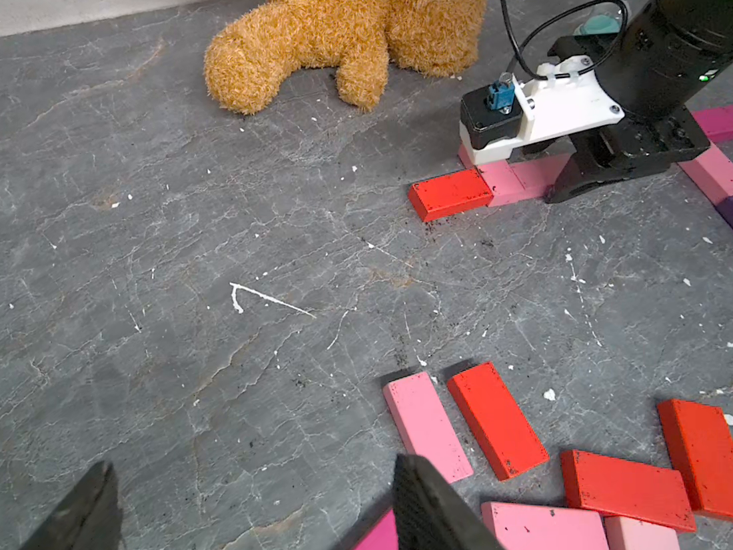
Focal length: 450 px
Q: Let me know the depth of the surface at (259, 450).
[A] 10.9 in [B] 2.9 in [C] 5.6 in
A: [A]
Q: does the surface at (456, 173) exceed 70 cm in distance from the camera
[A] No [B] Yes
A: [A]
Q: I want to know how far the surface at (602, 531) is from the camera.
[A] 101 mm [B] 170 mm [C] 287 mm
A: [C]
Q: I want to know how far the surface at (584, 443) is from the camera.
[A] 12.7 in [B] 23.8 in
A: [A]
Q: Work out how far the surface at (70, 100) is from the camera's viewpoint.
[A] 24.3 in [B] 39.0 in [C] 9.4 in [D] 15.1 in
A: [D]
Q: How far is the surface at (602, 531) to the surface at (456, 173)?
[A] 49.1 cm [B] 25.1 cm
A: [B]
